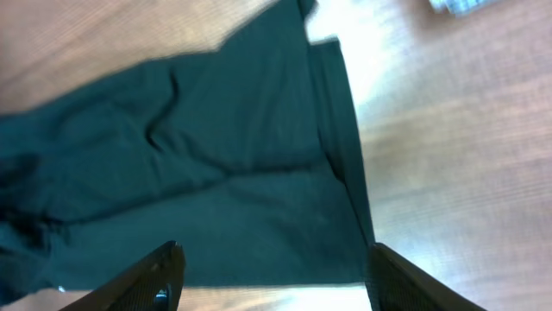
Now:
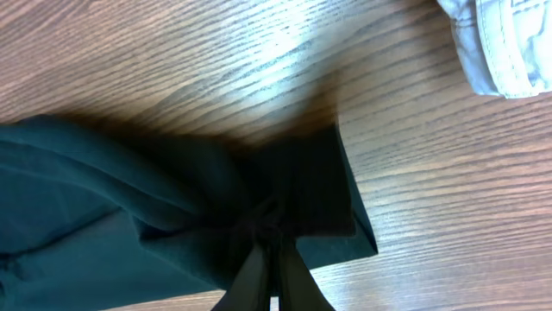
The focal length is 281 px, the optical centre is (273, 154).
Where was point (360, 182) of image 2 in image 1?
[363, 132]
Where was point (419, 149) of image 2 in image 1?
[414, 96]
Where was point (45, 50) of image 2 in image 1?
[122, 35]
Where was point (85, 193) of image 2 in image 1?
[132, 150]
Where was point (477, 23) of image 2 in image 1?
out of view
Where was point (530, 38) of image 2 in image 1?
out of view
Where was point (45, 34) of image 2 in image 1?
[124, 24]
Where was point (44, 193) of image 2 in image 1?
[100, 153]
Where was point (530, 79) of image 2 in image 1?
out of view
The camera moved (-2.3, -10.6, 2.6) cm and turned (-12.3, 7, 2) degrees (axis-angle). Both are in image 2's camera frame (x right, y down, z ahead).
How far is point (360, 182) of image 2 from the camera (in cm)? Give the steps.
Match in image 1: (363, 132)
Lens distortion: small
Without the rotation = (363, 132) rotated by (12.3, -7, -2) degrees = (327, 68)
Disparity in y = 68 - 182 = -114 px
Pixels from centre = 68 - 154 = -86 px
Depth = (focal length * move down - pixels from centre * move ahead) / disparity = (281 * (-10.6) - (-86) * 2.6) / (-114) = (-2978.6 - (-223.6)) / (-114) = -2755 / (-114) = 24.2 cm
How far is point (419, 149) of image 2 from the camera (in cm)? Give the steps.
Match in image 1: (414, 96)
Lens distortion: small
Without the rotation = (414, 96) rotated by (12.3, -7, -2) degrees = (378, 30)
Disparity in y = 30 - 149 = -119 px
Pixels from centre = 30 - 154 = -124 px
Depth = (focal length * move down - pixels from centre * move ahead) / disparity = (281 * (-10.6) - (-124) * 2.6) / (-119) = (-2978.6 - (-322.4)) / (-119) = -2656.2 / (-119) = 22.3 cm
